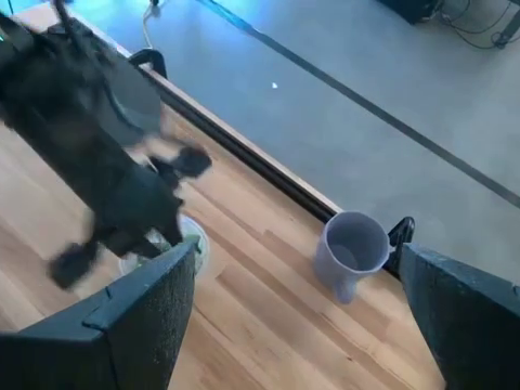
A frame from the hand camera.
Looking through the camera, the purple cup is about 512mm away.
